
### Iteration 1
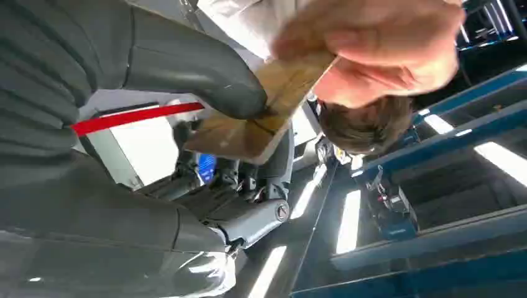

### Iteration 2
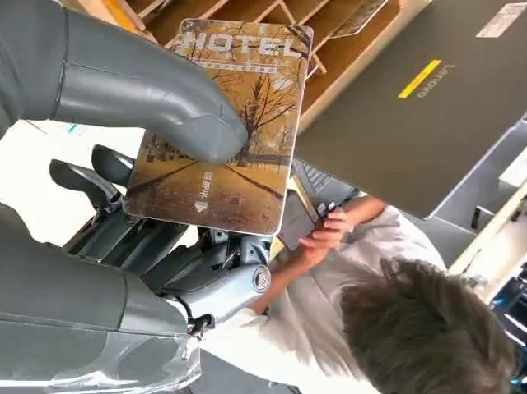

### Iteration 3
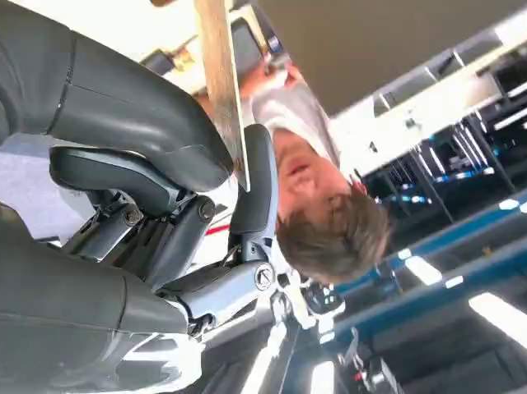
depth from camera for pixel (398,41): about 0.37 m
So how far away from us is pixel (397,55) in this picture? about 0.36 m
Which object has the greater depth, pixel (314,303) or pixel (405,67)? pixel (314,303)
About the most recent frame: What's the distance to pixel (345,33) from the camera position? about 0.39 m
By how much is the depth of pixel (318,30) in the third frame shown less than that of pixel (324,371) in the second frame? 0.21 m
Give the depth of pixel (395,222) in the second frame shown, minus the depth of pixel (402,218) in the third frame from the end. -1.14 m
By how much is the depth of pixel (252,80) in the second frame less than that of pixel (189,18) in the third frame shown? 0.36 m
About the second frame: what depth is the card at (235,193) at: about 0.12 m
